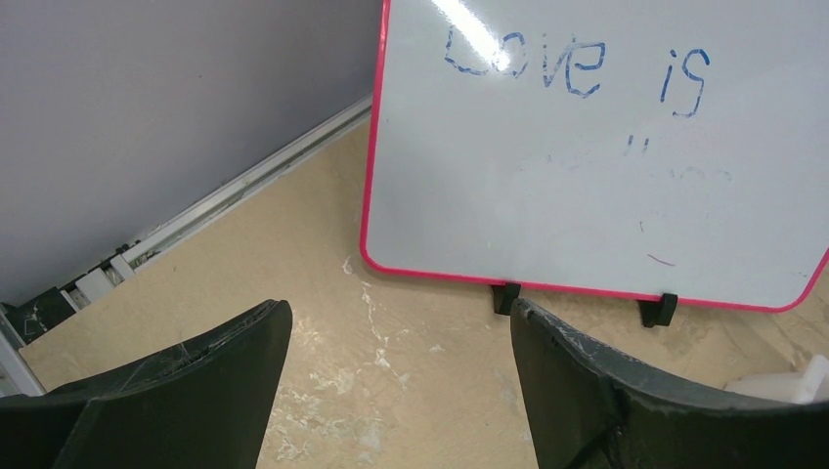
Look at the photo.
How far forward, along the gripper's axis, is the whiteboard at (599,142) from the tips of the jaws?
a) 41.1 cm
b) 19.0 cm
b
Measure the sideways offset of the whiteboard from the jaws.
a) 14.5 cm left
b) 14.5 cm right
b
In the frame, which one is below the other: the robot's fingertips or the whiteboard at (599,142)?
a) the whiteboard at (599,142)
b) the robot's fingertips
b
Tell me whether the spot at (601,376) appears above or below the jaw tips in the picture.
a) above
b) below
b
